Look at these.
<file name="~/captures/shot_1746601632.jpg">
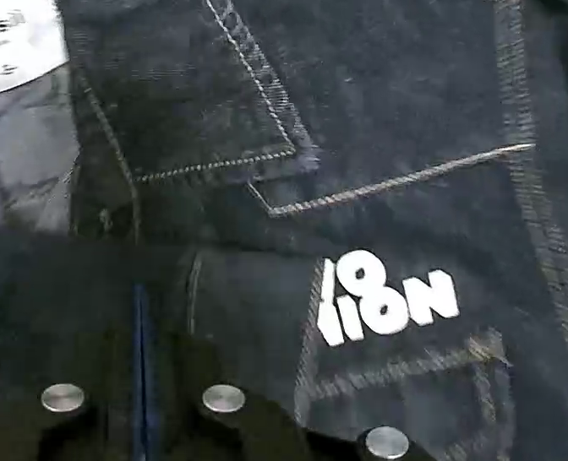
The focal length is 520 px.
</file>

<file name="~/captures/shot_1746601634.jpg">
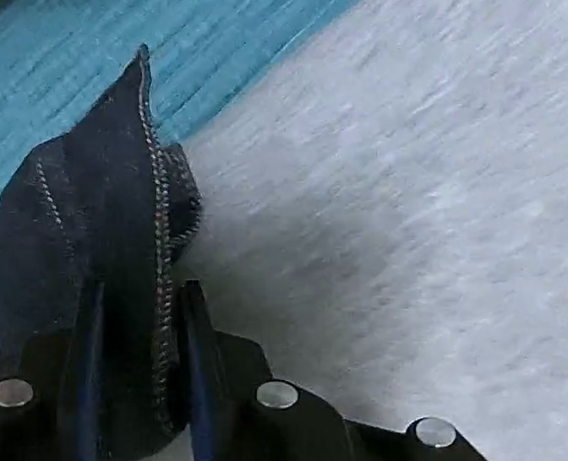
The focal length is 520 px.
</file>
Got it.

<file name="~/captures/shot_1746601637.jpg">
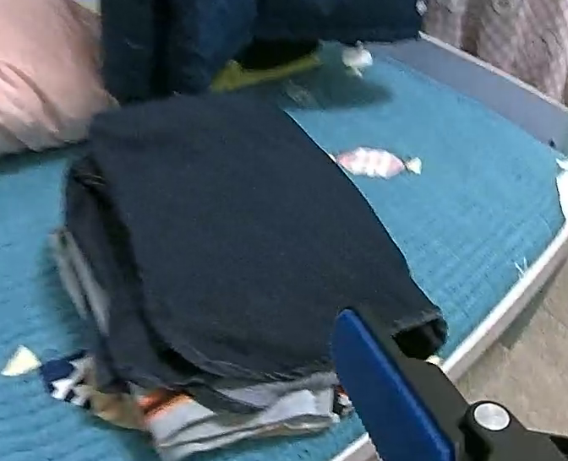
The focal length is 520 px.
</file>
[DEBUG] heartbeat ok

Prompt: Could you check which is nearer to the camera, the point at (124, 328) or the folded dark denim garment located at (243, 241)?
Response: the point at (124, 328)

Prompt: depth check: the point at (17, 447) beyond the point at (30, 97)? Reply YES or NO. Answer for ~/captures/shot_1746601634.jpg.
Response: NO

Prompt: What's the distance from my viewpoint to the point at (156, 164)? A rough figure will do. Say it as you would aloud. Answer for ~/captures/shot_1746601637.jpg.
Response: forty-eight centimetres

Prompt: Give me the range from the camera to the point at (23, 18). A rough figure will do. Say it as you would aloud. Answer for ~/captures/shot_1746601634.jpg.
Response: thirty-one centimetres

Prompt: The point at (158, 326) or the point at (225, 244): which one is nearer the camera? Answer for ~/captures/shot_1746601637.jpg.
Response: the point at (158, 326)

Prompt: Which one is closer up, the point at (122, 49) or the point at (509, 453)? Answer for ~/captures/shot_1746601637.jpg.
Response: the point at (509, 453)

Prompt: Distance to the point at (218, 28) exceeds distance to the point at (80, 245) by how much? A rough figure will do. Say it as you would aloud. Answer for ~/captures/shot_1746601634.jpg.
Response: fifteen centimetres

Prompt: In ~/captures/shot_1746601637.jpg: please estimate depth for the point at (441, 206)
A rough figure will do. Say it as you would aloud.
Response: seventy centimetres

